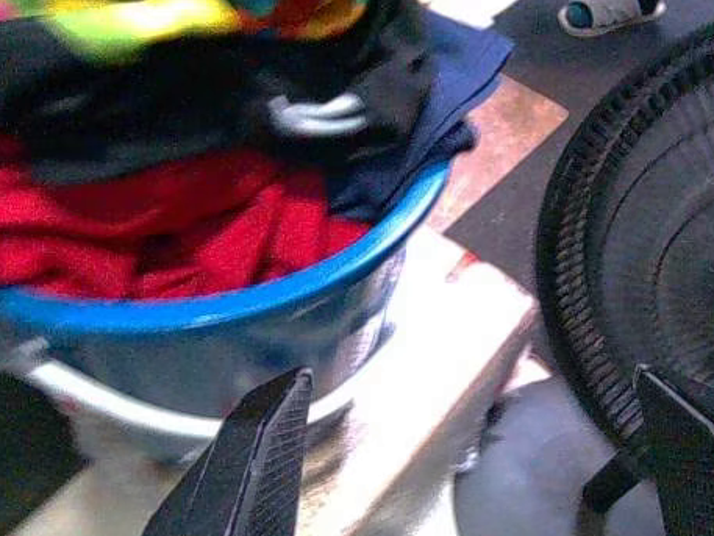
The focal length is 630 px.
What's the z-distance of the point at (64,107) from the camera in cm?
24.0 centimeters
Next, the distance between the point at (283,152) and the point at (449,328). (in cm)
30.5 centimeters
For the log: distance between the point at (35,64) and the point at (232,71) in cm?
7.5 centimeters
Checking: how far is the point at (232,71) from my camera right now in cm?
27.2 centimeters
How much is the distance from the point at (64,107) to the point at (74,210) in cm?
4.8 centimeters
